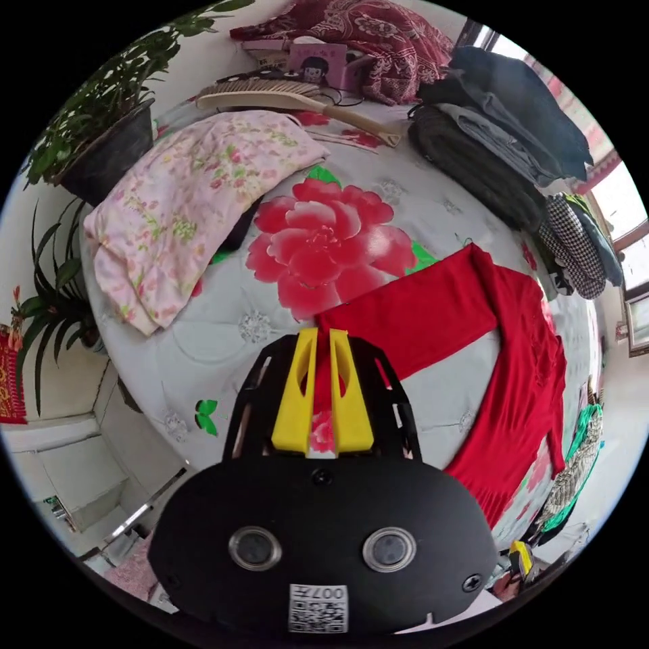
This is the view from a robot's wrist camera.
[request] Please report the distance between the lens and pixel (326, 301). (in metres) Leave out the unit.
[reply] 0.199
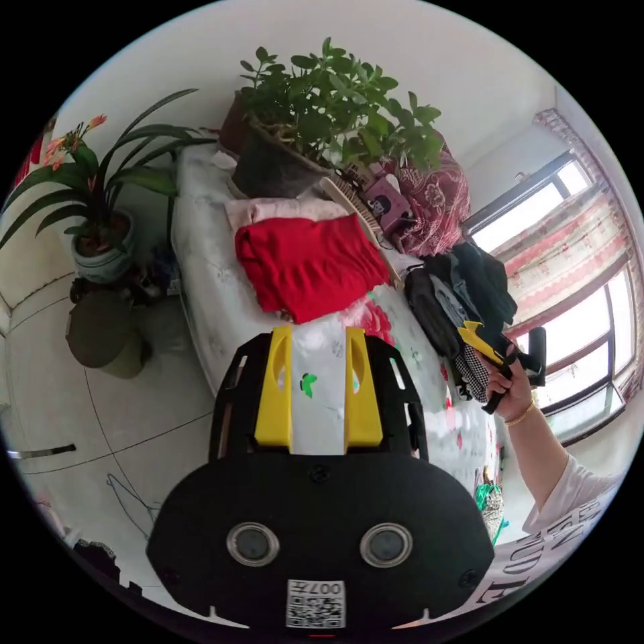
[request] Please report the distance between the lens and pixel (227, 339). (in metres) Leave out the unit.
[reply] 0.234
